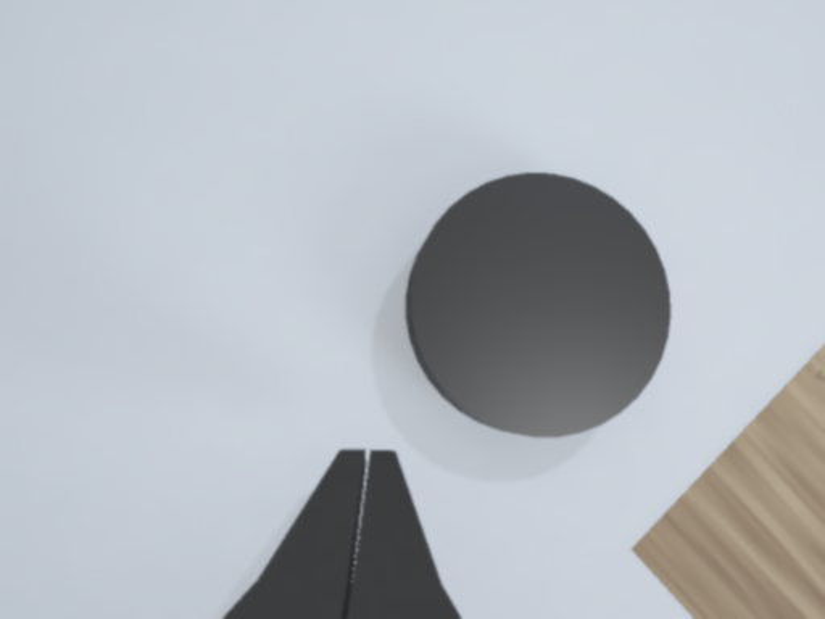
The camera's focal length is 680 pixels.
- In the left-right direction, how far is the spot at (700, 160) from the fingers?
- Right by 7.3 centimetres
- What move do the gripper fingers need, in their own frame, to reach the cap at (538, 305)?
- Right by 3.3 centimetres; up by 2.3 centimetres; forward by 1.9 centimetres
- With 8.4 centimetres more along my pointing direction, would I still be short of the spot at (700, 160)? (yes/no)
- No
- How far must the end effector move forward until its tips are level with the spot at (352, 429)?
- Approximately 1.0 centimetres
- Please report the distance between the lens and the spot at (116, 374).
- Approximately 13.5 centimetres
